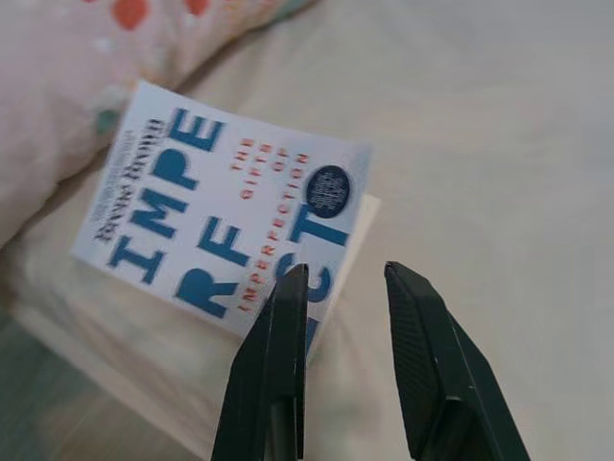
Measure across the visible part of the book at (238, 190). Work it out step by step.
Actual span ~ 13.5 cm
Endpoints: (192, 312), (265, 122)
Apparent span = sqrt((265 - 192)**2 + (312 - 122)**2) = 204 px
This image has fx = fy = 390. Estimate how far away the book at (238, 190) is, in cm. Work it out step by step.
Depth = focal length * actual span / apparent span = 390 * 13.5 / 204 = 25.8 cm
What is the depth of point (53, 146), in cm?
27.5
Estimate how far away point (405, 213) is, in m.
0.31
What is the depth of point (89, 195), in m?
0.31
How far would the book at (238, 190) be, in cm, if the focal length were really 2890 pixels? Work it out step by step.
Depth = focal length * actual span / apparent span = 2890 * 13.5 / 204 = 191.2 cm
